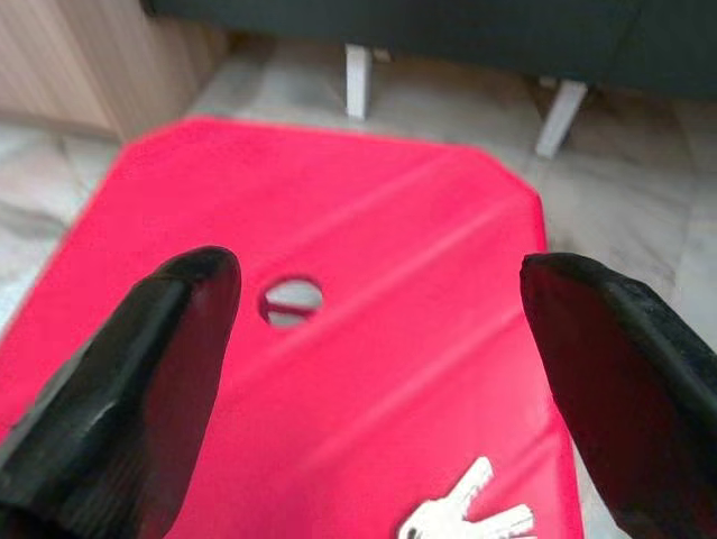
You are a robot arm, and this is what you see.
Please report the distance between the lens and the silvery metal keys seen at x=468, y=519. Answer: 6.5 in
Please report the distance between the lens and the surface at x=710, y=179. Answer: 34.9 in
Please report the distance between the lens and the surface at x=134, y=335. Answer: 2.4 in
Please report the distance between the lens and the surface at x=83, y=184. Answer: 33.6 in
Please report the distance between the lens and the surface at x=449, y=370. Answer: 7.8 in
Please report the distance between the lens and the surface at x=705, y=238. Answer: 31.9 in
